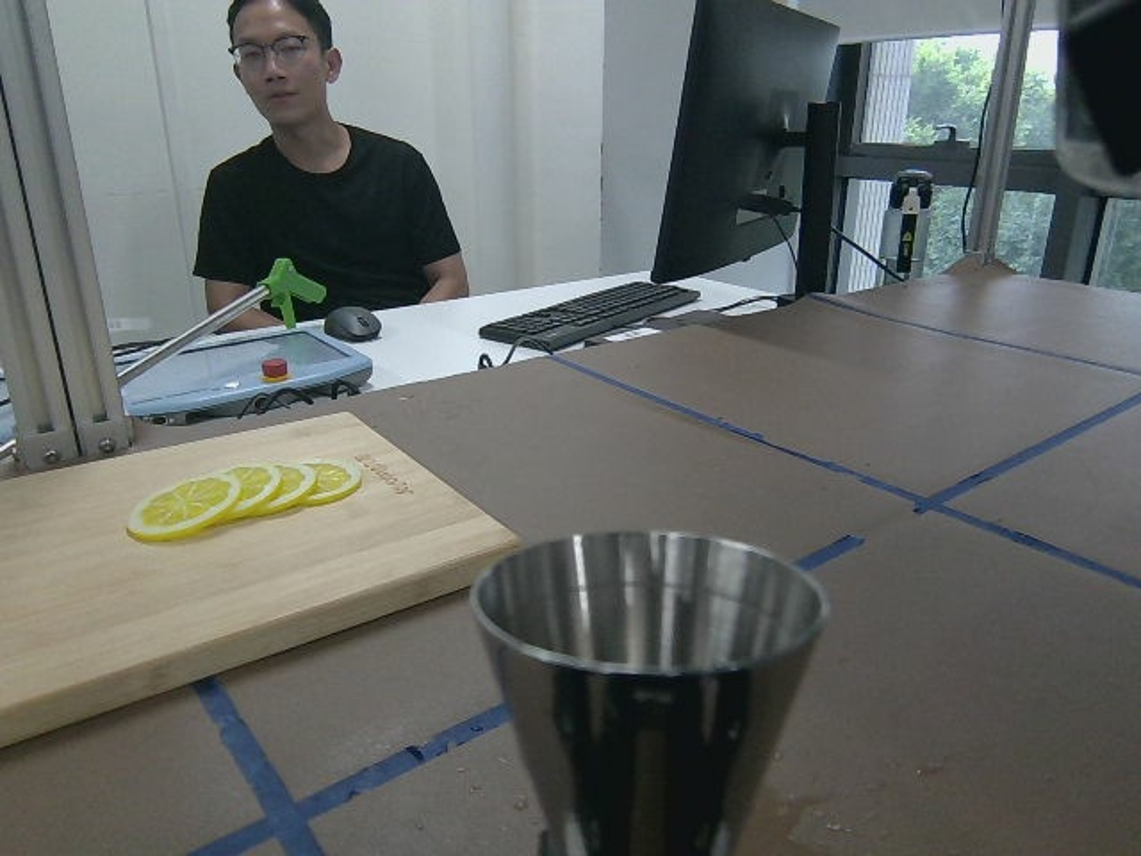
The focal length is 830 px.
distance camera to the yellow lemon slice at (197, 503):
17.4 inches
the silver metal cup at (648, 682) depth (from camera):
3.6 inches
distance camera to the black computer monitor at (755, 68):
38.2 inches
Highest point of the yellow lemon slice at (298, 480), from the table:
1.1 inches
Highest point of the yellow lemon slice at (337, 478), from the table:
0.9 inches
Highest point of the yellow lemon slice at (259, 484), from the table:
1.2 inches
